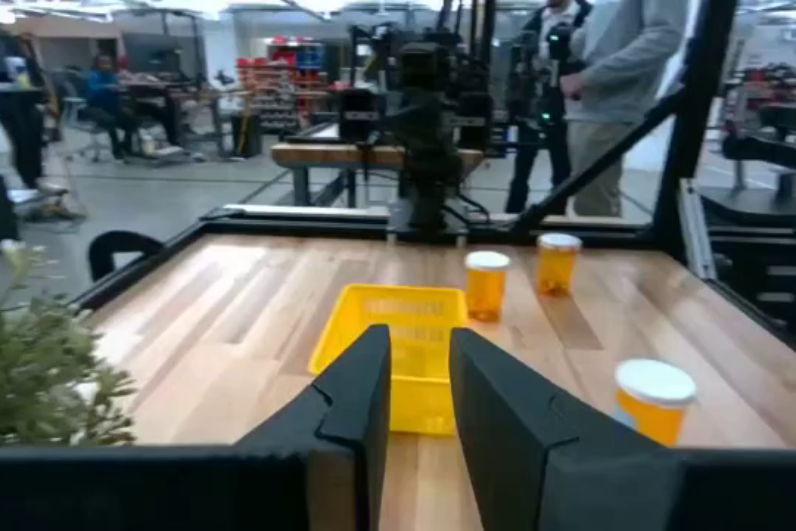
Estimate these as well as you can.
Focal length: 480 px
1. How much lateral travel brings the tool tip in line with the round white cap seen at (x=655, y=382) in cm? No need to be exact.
Roughly 16 centimetres to the right.
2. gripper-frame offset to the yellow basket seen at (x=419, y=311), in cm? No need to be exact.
In the end effector's own frame, reaching the yellow basket seen at (x=419, y=311) takes a move of 2 centimetres to the right, 14 centimetres down and 32 centimetres forward.
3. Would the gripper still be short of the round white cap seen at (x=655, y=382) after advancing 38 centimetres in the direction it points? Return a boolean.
False
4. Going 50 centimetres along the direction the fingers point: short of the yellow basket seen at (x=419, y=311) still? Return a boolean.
False
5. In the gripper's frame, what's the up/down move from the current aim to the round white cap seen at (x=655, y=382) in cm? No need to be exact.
The round white cap seen at (x=655, y=382) is 12 centimetres down.
